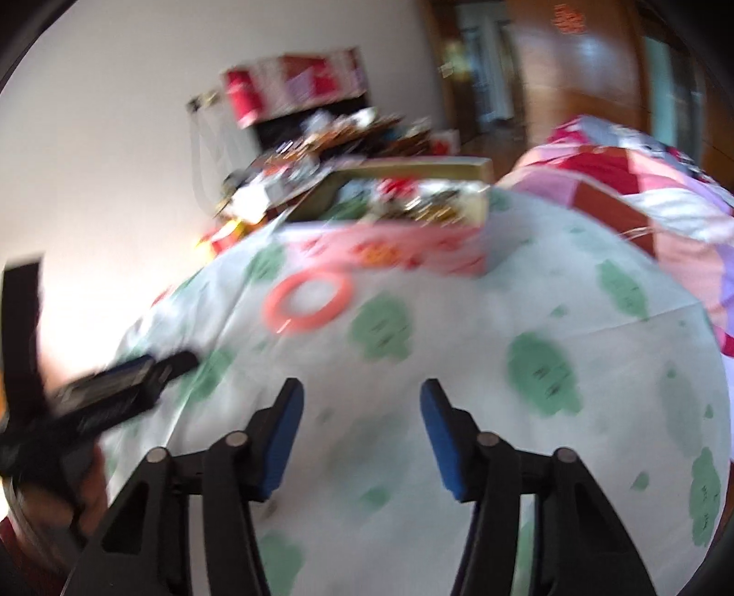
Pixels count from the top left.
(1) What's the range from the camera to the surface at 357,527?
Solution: 4.0in
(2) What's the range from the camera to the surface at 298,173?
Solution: 47.4in
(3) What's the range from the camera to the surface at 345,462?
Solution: 5.2in
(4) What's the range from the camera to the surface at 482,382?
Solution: 5.9in
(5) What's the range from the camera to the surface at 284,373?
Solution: 7.3in
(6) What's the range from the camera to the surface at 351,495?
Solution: 4.6in
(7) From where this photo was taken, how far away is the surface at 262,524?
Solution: 4.2in
